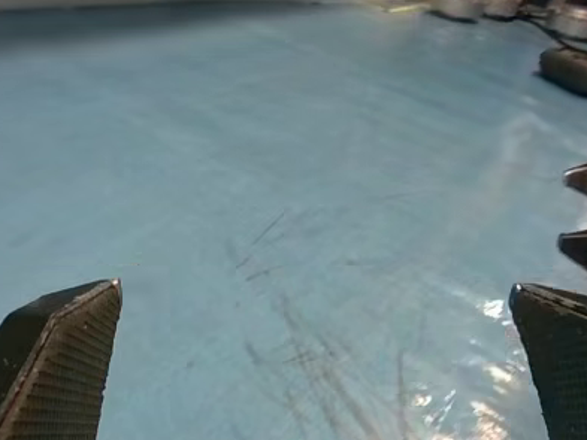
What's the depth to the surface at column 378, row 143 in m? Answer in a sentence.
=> Along the camera's viewing axis, the surface at column 378, row 143 is 0.440m out.
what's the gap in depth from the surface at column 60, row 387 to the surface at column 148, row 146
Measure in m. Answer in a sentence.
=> The depth of the surface at column 148, row 146 exceeds that of the surface at column 60, row 387 by 0.288m.
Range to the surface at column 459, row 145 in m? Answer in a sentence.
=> The surface at column 459, row 145 has a depth from the camera of 0.469m.
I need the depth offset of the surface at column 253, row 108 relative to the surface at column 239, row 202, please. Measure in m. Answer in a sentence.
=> The additional distance from the camera to the surface at column 253, row 108, beyond the surface at column 239, row 202, is 0.124m.
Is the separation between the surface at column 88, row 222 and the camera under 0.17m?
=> No.
